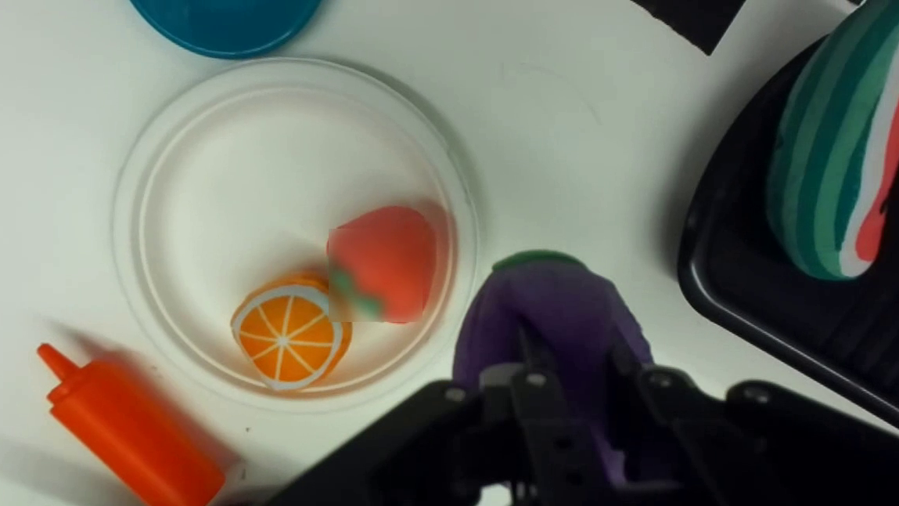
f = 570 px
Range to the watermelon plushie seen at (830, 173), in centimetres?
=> Its depth is about 24 centimetres.
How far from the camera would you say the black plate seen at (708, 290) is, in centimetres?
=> Its depth is about 29 centimetres.
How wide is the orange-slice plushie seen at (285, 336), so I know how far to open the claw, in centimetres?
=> About 4 centimetres, judging by the image.
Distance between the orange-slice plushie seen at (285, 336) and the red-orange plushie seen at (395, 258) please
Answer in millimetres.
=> Estimated: 61 millimetres.
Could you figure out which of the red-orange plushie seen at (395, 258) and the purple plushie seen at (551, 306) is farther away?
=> The red-orange plushie, by depth.
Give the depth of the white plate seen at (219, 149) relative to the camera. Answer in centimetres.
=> Approximately 29 centimetres.
